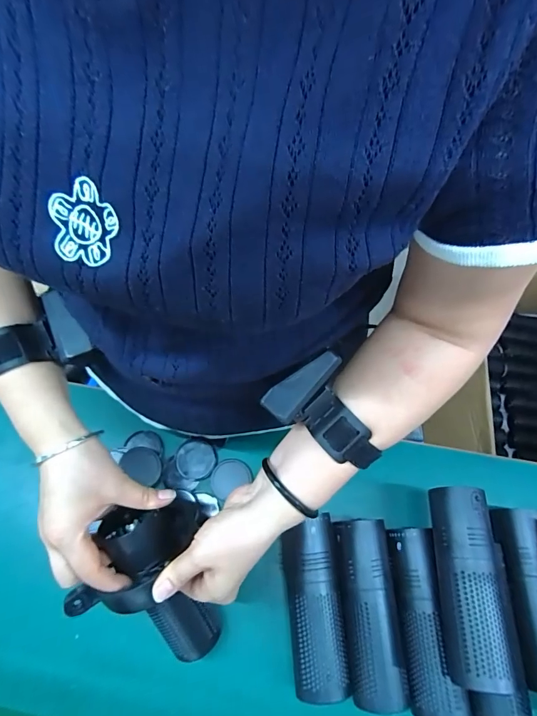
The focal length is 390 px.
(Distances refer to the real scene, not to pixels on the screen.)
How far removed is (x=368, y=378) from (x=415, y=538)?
0.229 meters

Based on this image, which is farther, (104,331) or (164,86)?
(104,331)

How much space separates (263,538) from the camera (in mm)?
305

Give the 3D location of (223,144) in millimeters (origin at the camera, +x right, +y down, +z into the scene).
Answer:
(-17, -82, 152)

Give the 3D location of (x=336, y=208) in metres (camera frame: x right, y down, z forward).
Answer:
(0.027, -0.059, 0.156)

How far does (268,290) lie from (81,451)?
9.27 inches

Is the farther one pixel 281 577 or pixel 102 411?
pixel 102 411

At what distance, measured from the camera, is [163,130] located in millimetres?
158

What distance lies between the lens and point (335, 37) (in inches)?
5.05

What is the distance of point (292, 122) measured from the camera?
14.0 centimetres

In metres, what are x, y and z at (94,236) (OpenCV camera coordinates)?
(-0.082, -0.057, 0.186)

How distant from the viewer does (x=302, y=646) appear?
0.382 metres

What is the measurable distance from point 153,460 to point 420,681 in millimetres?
359

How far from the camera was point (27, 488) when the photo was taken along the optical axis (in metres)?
0.487

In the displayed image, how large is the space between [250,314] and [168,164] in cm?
7.2

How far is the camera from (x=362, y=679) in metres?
0.374

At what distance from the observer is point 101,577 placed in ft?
1.031

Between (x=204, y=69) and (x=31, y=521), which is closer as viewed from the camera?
(x=204, y=69)

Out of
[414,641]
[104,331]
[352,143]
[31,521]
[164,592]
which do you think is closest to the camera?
[352,143]

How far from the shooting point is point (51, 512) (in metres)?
0.309

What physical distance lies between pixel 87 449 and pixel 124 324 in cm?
12.6

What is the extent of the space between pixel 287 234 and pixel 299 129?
0.122 feet

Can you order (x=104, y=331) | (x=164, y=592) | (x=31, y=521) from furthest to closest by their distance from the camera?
(x=31, y=521), (x=164, y=592), (x=104, y=331)
